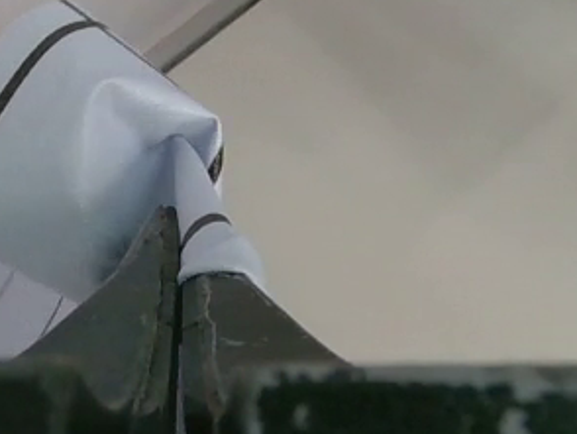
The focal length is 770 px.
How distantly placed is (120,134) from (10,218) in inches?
1.17

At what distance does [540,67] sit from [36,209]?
1.713 ft

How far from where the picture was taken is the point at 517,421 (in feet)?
0.116

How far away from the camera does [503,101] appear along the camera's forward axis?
23.43 inches

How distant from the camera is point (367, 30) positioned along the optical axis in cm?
62.2

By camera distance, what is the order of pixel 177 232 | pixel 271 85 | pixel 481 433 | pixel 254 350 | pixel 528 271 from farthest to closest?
pixel 271 85
pixel 528 271
pixel 177 232
pixel 254 350
pixel 481 433

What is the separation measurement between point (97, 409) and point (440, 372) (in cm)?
1.9

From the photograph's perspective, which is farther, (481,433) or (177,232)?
(177,232)

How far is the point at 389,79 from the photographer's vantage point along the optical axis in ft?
1.990

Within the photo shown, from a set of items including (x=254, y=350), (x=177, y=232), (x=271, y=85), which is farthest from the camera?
(x=271, y=85)

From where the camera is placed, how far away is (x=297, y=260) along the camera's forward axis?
564 millimetres

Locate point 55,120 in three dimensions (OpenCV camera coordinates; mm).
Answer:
(-48, -20, 154)

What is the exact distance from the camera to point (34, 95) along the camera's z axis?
0.516 ft

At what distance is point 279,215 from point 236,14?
18.4 centimetres

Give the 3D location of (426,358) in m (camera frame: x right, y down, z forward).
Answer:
(0.090, 0.092, 0.536)

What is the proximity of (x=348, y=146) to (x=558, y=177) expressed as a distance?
0.150 metres

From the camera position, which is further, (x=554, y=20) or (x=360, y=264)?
(x=554, y=20)

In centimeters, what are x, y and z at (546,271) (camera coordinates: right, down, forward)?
(17.4, 3.6, 55.2)

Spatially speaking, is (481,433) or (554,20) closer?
(481,433)

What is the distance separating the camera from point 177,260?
0.376ft

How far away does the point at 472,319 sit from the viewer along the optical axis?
1.785ft

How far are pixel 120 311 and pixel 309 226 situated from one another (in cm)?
47.9

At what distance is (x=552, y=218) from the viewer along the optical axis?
1.849ft
